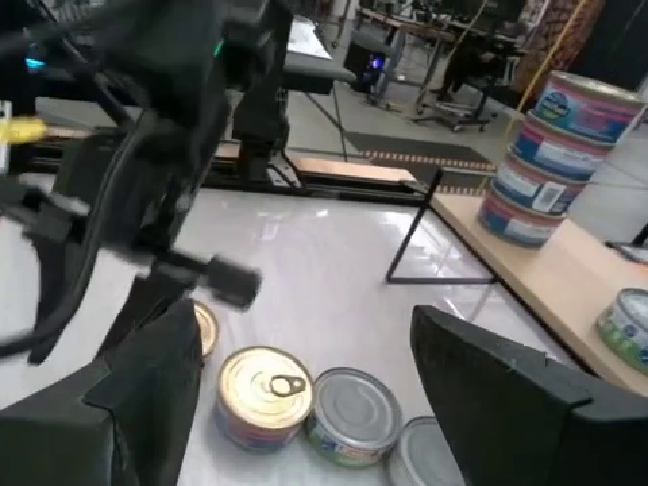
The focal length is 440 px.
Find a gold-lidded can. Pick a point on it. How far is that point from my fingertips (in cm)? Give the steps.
Where the fingertips would meet: at (313, 318), depth ≈ 10.9 cm
Gold-lidded can: at (265, 393), depth ≈ 37.4 cm
Forward = object depth − fingertip depth = 37.4 − 10.9 = 26.5 cm
Right of the fingertips ≈ -1.6 cm
Down from the fingertips ≈ 11.0 cm
Straight-line distance = √(forward² + right² + down²) = √(26.5² + (-1.6)² + 11.0²) = 28.7 cm
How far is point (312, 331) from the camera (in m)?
0.511
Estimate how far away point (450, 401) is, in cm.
8.7
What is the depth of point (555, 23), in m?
4.957
